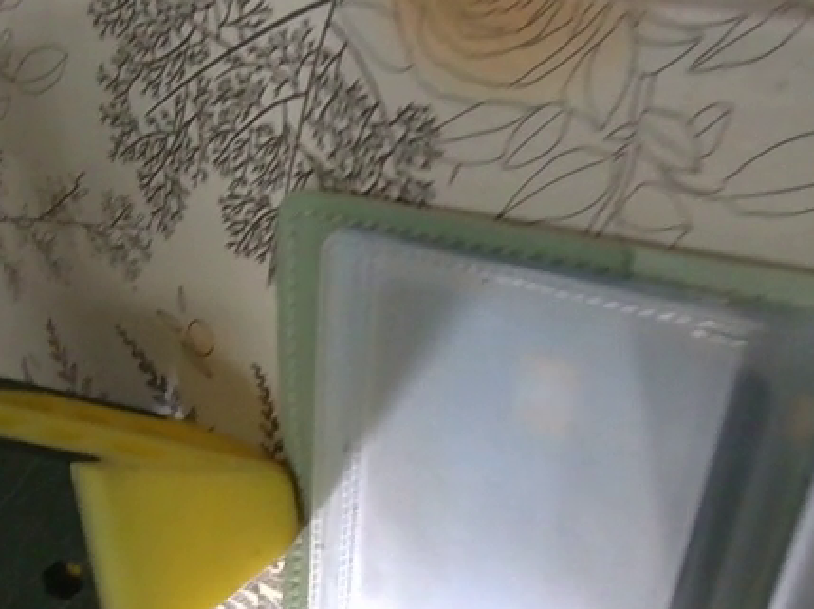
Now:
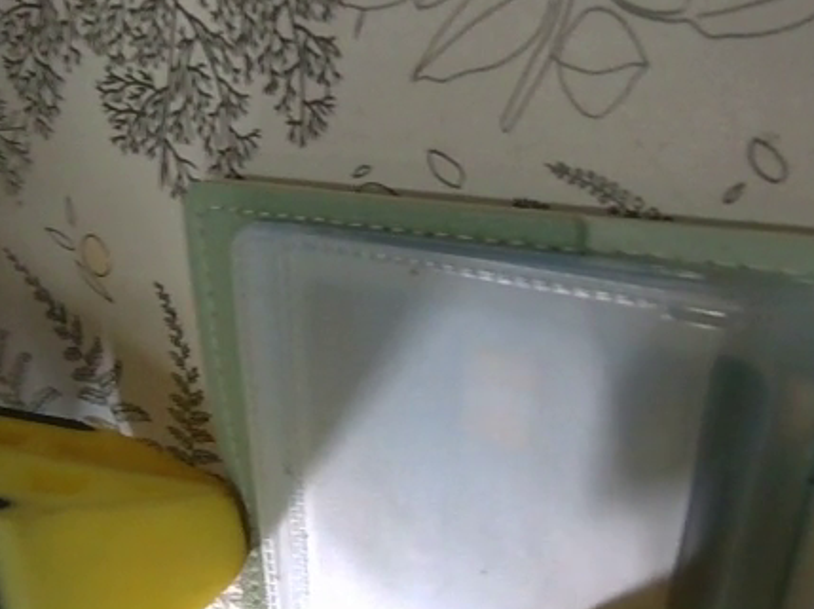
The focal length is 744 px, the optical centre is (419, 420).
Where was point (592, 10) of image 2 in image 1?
[646, 184]
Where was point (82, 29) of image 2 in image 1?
[211, 155]
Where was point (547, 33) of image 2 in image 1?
[609, 197]
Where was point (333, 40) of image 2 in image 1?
[430, 184]
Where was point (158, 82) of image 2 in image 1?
[274, 202]
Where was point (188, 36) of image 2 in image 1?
[305, 170]
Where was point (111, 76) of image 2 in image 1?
[232, 194]
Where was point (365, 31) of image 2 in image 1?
[458, 180]
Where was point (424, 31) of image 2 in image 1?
[507, 185]
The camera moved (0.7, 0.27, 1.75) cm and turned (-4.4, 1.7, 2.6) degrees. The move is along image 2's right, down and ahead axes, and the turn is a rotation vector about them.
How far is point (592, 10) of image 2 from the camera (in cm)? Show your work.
Same point in image 1: (646, 184)
Lens distortion: small
Corrected for the turn = (646, 184) rotated by (4.4, -1.7, -2.6) degrees = (616, 112)
Disparity in y = 112 − 10 = 102 px
Pixels from centre = 112 − 420 = -308 px
Depth = (focal length × move down − pixels from centre × move ahead) / disparity = (744 × 0.27 − (-308) × 1.75) / 102 = (200.88 − (-539)) / 102 = 739.88 / 102 = 7.3 cm
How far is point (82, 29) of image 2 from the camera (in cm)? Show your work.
Same point in image 1: (211, 155)
Lens distortion: small
Corrected for the turn = (211, 155) rotated by (4.4, -1.7, -2.6) degrees = (166, 97)
Disparity in x = 166 − 82 = 84 px
Pixels from centre = 166 − 419 = -253 px
Depth = (focal length × move right − pixels from centre × move ahead) / disparity = (744 × 0.7 − (-253) × 1.75) / 84 = (520.8 − (-442.75)) / 84 = 963.55 / 84 = 11.5 cm
